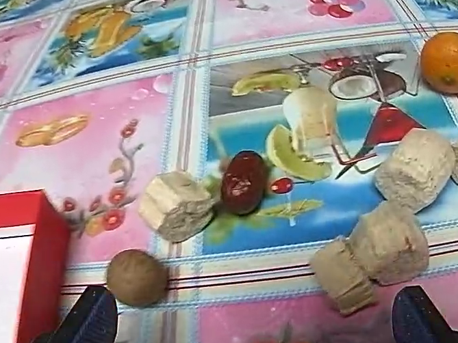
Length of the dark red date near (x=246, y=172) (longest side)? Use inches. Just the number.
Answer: 1.1
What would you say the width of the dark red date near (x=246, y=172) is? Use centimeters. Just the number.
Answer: 1.8
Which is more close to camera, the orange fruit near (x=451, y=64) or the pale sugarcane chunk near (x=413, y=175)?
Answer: pale sugarcane chunk
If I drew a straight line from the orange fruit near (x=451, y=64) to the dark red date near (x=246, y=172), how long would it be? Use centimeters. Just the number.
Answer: 11.1
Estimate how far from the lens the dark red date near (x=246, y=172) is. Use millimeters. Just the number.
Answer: 170
